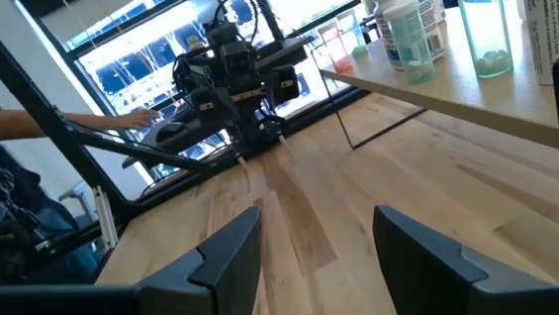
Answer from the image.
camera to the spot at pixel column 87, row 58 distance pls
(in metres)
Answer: The camera is 3.306 metres from the spot at pixel column 87, row 58.
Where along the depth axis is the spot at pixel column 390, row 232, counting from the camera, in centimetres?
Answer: 9.0 centimetres or so.
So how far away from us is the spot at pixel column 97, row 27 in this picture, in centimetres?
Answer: The spot at pixel column 97, row 27 sits about 322.7 centimetres away.
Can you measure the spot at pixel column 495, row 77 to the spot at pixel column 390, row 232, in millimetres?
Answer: I get 174 millimetres.
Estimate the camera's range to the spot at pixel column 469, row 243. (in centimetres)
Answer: Approximately 28.1 centimetres.
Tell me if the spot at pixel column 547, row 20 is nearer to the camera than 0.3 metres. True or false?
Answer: True
